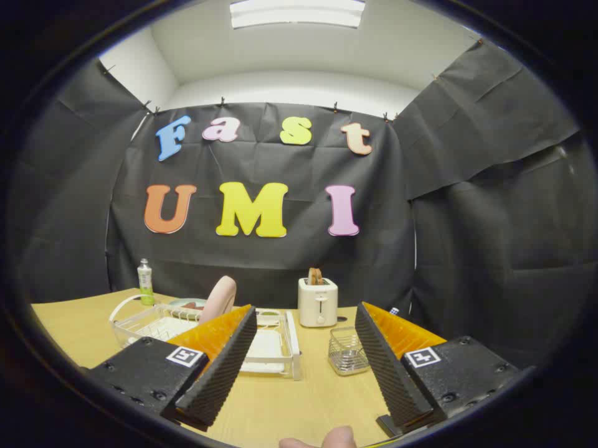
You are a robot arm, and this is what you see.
Question: Give me the direct distance from the toaster at (317, 302) to the surface at (345, 219). I need it in centimetres.
Answer: 58.6 cm

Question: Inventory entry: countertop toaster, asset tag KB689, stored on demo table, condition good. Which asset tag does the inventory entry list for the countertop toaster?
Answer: The asset tag listed for the countertop toaster is KB689.

Question: what depth is the surface at (430, 264) at
I need it in centimetres.
Answer: 85.4 cm

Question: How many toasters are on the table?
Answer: There is one toaster on the table.

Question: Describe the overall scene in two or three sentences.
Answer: A wide-angle view shows a wooden table holding a dish rack, a small wire basket, a bottle and a toaster, with two gripper fingers reaching in from the bottom. Behind the table hang dark sheets decorated with large colourful letters. A bright ceiling light shines from above.

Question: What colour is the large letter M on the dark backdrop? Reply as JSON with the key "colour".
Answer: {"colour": "yellow"}

Question: How far back from the dish rack at (273, 345) is the toaster at (317, 302) along the optical axis (centimetres)?
Answer: 15.6 cm

